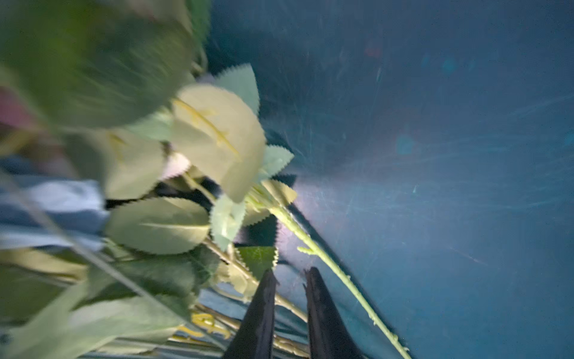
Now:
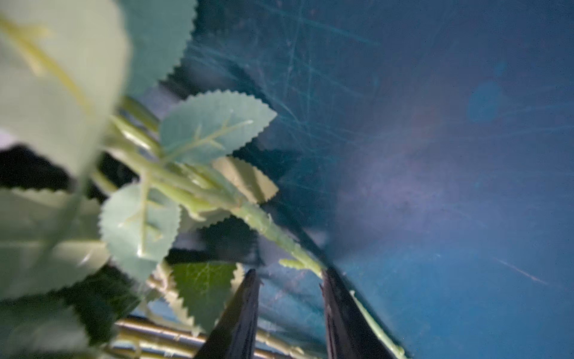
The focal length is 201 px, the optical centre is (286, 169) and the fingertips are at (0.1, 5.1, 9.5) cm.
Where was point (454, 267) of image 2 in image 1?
[417, 252]
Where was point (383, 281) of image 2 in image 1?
[369, 267]
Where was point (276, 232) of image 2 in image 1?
[295, 226]
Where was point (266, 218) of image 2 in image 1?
[289, 215]
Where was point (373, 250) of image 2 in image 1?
[358, 241]
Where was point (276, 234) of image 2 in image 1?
[295, 227]
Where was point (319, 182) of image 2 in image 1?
[318, 192]
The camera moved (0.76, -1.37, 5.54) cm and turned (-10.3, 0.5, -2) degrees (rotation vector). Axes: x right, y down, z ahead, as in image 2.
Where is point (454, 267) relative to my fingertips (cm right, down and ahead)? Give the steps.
Match in image 1: (417, 252)
Lens distortion: small
Corrected for the turn = (417, 252) rotated by (10.3, -0.5, 2) degrees = (405, 216)
Shift in y = 216 − 267 = -51 px
Pixels from centre = 216 − 169 = 47 px
Depth = (focal length × move down − pixels from centre × move ahead) / shift = (201 × (-1.37) − 47 × 5.54) / (-51) = (-275.37 − 260.38) / (-51) = -535.75 / (-51) = 10.5 cm
Right of the camera ≈ 8.8 cm
Down from the camera ≈ 4.8 cm
Offset = (right, down, depth) − fingertips = (8.8, 4.8, 10.5) − (0.1, 5.1, 9.5) = (8.7, -0.3, 1.0) cm
Is that point where the fingertips would close? no
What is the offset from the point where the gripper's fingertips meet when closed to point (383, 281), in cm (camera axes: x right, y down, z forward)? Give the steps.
Match in image 1: (369, 267)
Lens distortion: small
Corrected for the turn = (369, 267) rotated by (10.3, -0.5, 2) degrees = (359, 228)
Shift in y = 228 − 281 = -53 px
Pixels from centre = 228 − 169 = 59 px
Depth = (focal length × move down − pixels from centre × move ahead) / shift = (201 × (-1.37) − 59 × 5.54) / (-53) = (-275.37 − 326.86) / (-53) = -602.23 / (-53) = 11.4 cm
Right of the camera ≈ 5.5 cm
Down from the camera ≈ 5.9 cm
Offset = (right, down, depth) − fingertips = (5.5, 5.9, 11.4) − (0.1, 5.1, 9.5) = (5.4, 0.8, 1.9) cm
Is that point where the fingertips would close? no
